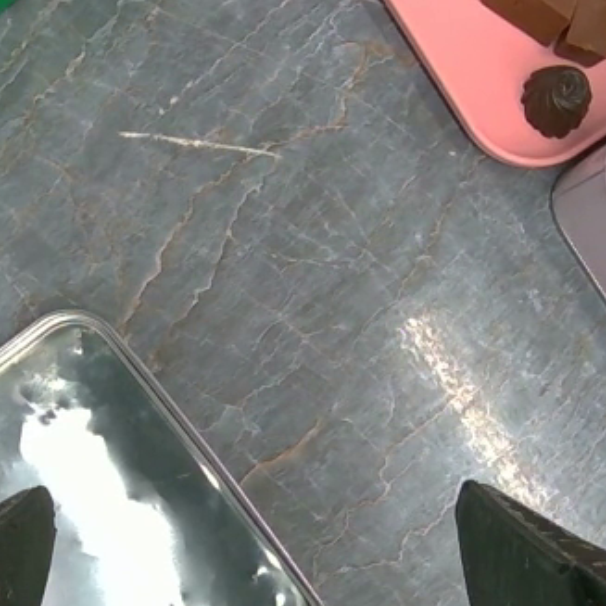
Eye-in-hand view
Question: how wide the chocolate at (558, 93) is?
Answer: 0.027m

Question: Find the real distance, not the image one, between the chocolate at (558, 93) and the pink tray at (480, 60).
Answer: 0.036m

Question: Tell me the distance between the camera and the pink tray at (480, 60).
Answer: 0.311m

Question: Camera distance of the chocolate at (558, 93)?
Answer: 0.302m

